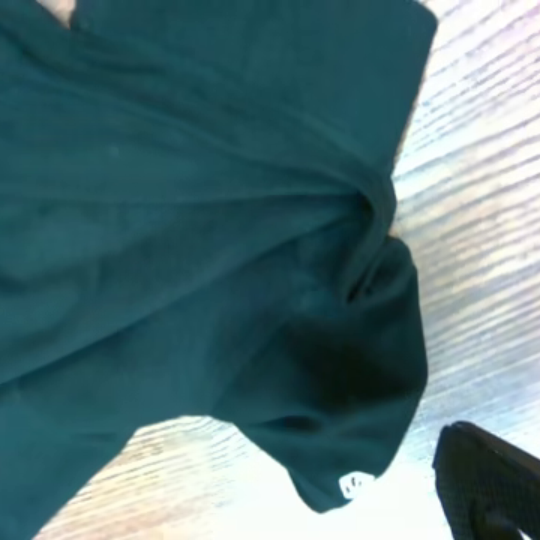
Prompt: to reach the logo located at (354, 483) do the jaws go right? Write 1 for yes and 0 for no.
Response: 1

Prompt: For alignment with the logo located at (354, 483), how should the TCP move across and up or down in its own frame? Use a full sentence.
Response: In the gripper's own frame, pointing the fingers straight at the logo located at (354, 483) calls for a shift of 7.7 cm right and 13.7 cm down.

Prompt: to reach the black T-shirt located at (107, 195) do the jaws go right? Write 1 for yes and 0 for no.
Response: 0

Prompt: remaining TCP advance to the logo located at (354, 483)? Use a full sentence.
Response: Ignoring sideways offset, the logo located at (354, 483) is ahead of the fingertips along the gripper's pointing direction by 11.3 cm.

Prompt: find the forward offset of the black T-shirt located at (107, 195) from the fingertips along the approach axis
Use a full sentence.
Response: Ignoring sideways offset, the black T-shirt located at (107, 195) is ahead of the fingertips along the gripper's pointing direction by 19.2 cm.

